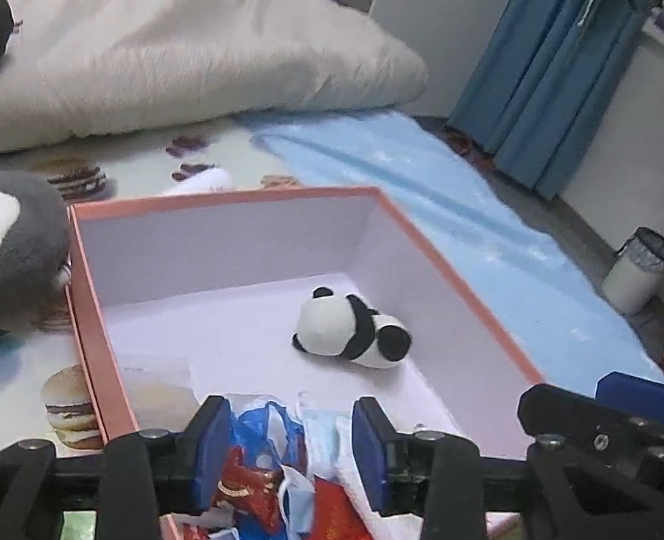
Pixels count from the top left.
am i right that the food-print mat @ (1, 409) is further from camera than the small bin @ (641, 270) no
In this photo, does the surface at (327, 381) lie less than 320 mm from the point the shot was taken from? no
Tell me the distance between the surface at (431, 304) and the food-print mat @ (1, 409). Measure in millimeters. 389 mm
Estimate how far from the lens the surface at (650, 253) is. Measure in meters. 1.81 m
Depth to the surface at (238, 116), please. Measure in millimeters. 813 mm
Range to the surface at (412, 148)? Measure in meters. 0.95 m
